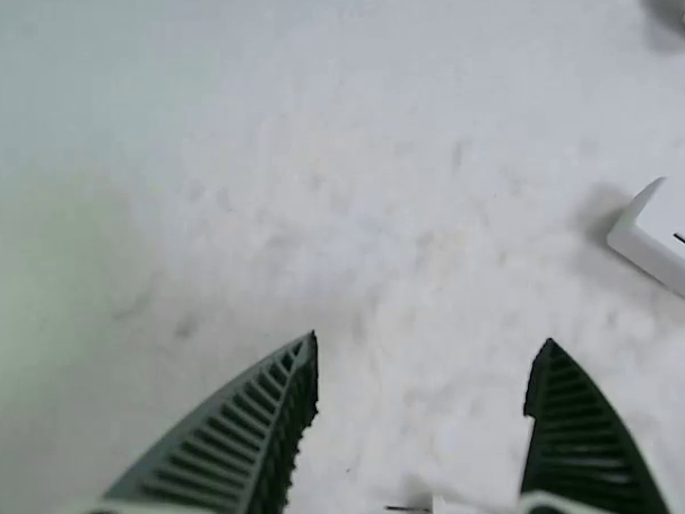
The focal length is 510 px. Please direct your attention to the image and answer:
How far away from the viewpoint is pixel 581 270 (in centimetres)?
19.2

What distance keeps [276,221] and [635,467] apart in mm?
146

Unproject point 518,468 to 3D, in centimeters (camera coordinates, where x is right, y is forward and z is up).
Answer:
(5.7, 16.9, -6.8)

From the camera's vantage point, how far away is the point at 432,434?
0.17 m

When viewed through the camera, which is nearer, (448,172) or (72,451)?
(72,451)

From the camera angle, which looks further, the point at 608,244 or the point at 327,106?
the point at 327,106

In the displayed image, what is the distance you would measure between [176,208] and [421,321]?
0.10 metres

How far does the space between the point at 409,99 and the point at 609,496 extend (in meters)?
0.17

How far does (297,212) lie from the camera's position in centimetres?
20.1

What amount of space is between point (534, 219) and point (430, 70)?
0.08 metres

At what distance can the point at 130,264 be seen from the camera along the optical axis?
0.20 meters

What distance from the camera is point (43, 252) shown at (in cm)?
19.8

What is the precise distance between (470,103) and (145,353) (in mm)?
163

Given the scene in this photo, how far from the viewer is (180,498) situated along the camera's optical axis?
0.08m

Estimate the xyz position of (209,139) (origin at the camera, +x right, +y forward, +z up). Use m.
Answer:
(-0.055, 0.213, 0.049)

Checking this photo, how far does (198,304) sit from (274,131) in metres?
0.08

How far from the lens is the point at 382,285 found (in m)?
0.19

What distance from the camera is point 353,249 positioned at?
0.20 metres

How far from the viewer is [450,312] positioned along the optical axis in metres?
0.19

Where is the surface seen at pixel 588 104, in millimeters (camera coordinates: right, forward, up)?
(102, 216, 64)

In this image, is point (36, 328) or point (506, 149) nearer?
point (36, 328)
